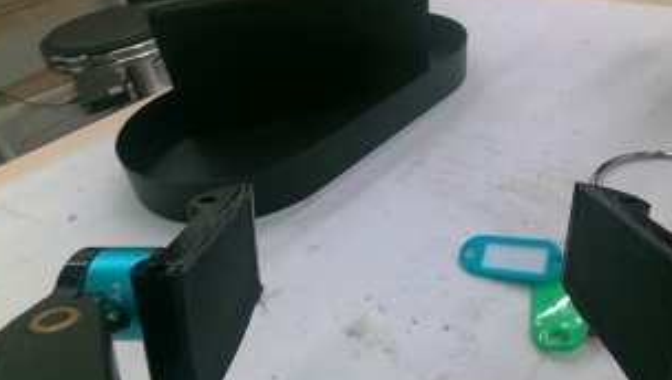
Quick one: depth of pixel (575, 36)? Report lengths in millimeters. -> Approximately 428 millimeters.
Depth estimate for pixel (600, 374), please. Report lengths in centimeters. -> Approximately 17.3 centimeters.
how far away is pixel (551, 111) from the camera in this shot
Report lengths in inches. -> Approximately 13.0 inches.
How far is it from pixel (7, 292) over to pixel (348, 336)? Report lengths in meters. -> Approximately 0.189 meters.
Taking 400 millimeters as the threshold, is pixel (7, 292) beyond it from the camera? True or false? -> False.
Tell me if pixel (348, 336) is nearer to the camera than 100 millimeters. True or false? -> False.
